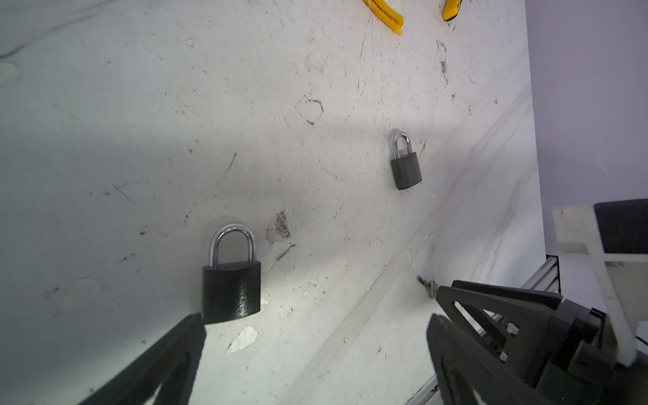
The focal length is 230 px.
If I'm looking into the lens and want the grey padlock located at x=405, y=172 moved next to the black padlock located at x=231, y=287, do I move it to my right or left?
Answer:
right
If the grey padlock located at x=405, y=172 were removed, would the number of items to the left of the gripper, from the camera's view, go down?
Answer:
no
If the lens is focused on the black padlock located at x=231, y=287, should I tell the photographer to turn the focus farther or nearer to sharpen the grey padlock located at x=405, y=172?
Answer:
farther
Which direction should the grey padlock located at x=405, y=172 be pushed, toward the camera or away from the camera, so it ends up the same distance from the lens as the black padlock located at x=231, y=287?
Answer:
toward the camera
